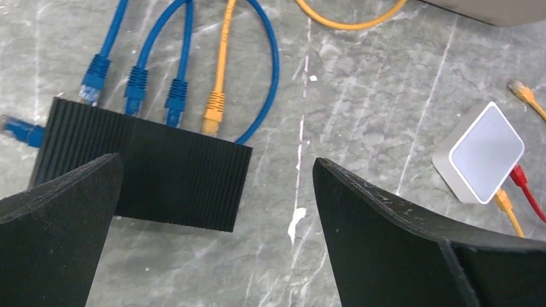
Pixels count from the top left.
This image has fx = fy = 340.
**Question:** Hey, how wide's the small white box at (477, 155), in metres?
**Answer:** Looks like 0.076 metres.

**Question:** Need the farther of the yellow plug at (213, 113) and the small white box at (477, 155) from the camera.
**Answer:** Probably the small white box.

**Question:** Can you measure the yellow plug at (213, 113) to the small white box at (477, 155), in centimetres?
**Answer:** Just about 29.9 centimetres.

